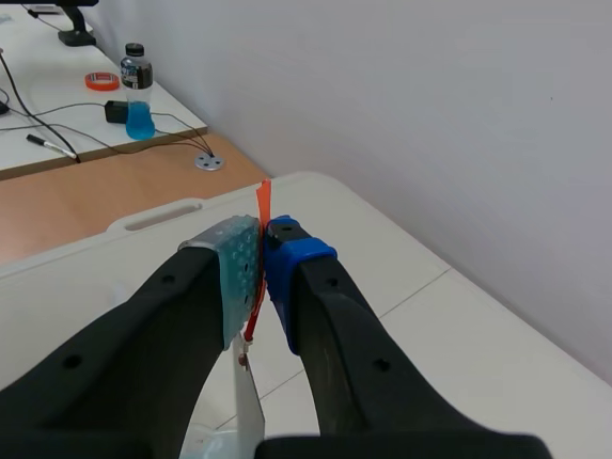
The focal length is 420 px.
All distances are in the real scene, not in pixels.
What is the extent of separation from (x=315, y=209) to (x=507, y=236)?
11.84 inches

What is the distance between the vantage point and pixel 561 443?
41.5cm

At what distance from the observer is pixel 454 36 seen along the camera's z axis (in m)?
0.590

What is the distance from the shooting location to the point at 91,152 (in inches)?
37.43

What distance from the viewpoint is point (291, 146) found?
0.939 metres

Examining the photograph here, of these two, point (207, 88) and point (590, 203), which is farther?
point (207, 88)

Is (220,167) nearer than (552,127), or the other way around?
(552,127)

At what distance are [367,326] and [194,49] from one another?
1150 millimetres

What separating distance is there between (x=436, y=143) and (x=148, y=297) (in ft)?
2.153

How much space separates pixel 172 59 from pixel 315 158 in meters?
0.591

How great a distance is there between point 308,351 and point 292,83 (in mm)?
837

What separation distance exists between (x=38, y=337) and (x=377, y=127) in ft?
1.947

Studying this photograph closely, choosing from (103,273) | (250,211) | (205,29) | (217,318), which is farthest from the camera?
(205,29)

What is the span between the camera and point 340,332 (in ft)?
0.243

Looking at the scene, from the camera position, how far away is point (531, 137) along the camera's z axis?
56.5cm

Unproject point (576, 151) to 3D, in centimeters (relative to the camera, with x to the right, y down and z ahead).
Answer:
(34.7, -10.1, 53.2)

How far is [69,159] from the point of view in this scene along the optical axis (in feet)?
3.022

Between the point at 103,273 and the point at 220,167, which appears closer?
the point at 103,273

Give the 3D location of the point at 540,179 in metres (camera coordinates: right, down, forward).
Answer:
(0.326, -0.069, 0.577)

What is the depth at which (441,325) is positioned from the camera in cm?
49.7

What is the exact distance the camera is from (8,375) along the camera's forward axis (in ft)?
1.186

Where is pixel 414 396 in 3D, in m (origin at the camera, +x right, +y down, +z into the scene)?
(0.016, 0.024, 0.061)

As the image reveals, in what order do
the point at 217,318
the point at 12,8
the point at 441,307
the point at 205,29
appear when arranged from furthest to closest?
the point at 12,8, the point at 205,29, the point at 441,307, the point at 217,318
